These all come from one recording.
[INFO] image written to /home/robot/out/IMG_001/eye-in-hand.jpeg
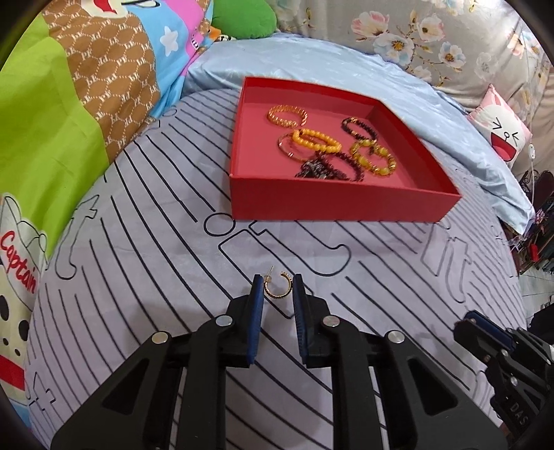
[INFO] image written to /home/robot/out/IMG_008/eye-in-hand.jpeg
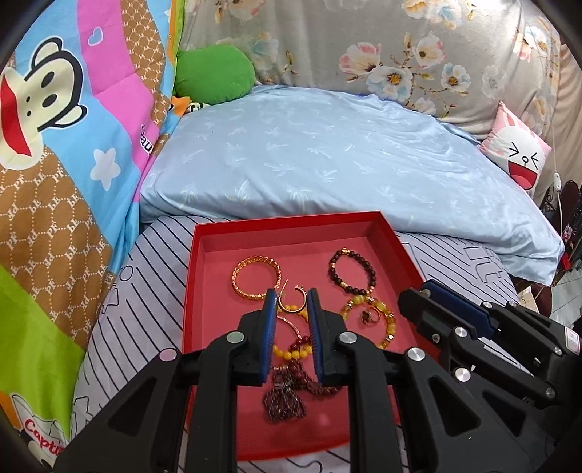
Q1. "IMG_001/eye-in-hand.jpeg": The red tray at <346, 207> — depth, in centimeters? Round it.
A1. 17 centimeters

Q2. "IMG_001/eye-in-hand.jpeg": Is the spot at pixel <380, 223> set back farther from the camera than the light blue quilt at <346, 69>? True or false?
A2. false

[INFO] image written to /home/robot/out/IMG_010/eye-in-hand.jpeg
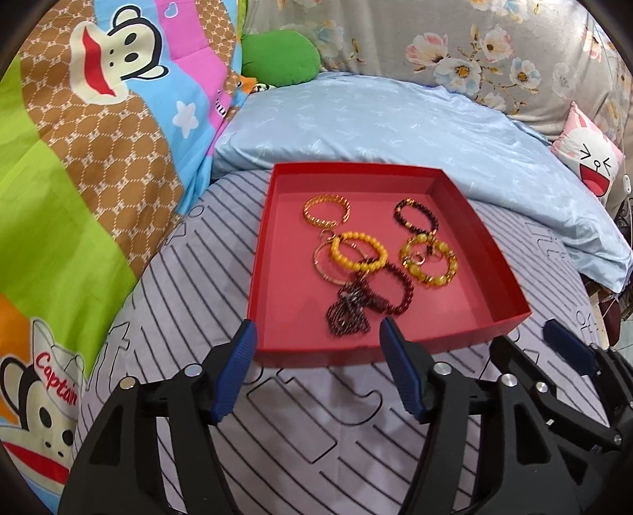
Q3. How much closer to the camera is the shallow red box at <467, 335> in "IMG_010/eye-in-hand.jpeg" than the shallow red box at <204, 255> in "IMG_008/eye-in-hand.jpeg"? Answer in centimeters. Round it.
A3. 11 centimeters

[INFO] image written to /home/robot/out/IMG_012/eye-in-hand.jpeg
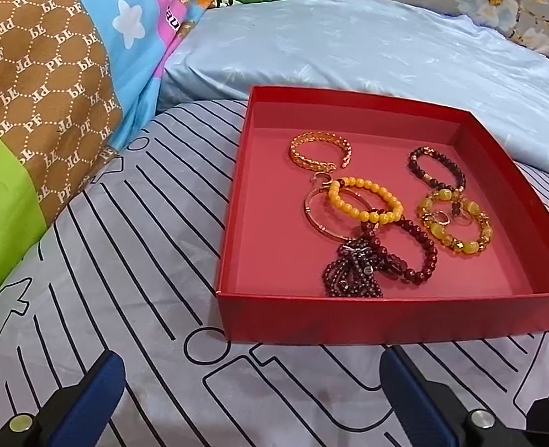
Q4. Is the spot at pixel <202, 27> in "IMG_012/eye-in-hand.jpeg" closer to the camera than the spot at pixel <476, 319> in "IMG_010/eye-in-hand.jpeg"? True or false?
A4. false

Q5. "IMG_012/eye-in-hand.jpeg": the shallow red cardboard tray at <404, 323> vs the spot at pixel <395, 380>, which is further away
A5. the shallow red cardboard tray at <404, 323>

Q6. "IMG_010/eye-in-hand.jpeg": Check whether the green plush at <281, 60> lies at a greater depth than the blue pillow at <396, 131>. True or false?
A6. true

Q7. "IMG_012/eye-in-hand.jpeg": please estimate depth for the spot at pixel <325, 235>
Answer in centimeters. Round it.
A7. 24 centimeters

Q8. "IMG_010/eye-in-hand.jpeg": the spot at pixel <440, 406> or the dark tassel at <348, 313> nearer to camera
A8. the spot at pixel <440, 406>

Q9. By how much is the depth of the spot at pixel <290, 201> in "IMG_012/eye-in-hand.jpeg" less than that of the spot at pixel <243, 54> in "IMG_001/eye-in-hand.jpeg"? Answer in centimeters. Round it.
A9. 14 centimeters

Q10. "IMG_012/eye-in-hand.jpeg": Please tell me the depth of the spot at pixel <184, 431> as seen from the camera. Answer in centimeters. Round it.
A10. 14 centimeters

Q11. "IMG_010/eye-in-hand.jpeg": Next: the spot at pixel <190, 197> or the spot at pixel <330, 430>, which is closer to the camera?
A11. the spot at pixel <330, 430>

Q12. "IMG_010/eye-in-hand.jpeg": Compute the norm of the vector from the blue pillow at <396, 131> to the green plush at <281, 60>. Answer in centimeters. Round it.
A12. 59 centimeters

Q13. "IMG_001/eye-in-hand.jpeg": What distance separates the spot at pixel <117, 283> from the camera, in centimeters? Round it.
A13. 12 centimeters

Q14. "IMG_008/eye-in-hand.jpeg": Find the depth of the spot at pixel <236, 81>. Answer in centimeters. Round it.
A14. 68 centimeters

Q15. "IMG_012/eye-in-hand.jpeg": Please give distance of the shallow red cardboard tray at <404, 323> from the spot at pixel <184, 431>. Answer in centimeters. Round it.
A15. 12 centimeters

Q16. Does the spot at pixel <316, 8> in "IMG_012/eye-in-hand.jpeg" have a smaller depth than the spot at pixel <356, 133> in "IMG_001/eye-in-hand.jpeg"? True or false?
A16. false

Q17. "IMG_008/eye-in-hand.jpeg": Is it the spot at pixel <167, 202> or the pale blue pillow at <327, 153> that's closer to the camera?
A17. the spot at pixel <167, 202>

